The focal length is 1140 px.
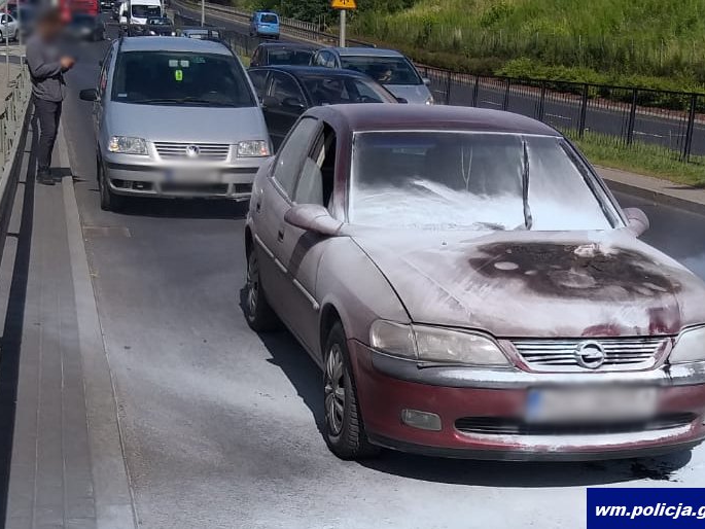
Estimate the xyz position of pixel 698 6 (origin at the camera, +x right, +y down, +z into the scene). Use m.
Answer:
(15.33, -11.43, 50.35)

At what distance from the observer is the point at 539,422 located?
4822mm

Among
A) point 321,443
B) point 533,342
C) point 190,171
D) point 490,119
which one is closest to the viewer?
point 533,342

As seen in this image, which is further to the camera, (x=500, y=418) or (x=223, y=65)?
(x=223, y=65)

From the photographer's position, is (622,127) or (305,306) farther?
(622,127)

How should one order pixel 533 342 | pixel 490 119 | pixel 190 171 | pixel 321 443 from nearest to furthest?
1. pixel 533 342
2. pixel 321 443
3. pixel 490 119
4. pixel 190 171

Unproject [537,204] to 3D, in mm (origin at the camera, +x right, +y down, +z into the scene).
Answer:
(1032, -335, 6336)

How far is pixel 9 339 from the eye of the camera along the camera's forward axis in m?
7.26

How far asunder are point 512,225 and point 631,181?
1160cm

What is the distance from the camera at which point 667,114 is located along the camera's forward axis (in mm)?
21421

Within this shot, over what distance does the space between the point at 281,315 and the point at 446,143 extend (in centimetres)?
146

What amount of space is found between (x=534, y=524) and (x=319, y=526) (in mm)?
908

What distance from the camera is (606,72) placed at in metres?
46.0

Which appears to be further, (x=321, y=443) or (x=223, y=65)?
(x=223, y=65)

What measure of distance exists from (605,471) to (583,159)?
2087 millimetres

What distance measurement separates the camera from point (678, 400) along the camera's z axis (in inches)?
194

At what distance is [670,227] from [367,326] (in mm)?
9352

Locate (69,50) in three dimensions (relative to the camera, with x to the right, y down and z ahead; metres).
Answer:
(-0.76, -0.58, 3.07)

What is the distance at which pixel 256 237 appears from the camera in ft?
25.2

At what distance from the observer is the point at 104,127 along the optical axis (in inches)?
495

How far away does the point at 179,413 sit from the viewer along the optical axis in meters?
6.18

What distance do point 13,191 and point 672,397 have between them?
7477 millimetres

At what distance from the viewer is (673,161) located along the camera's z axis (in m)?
19.7
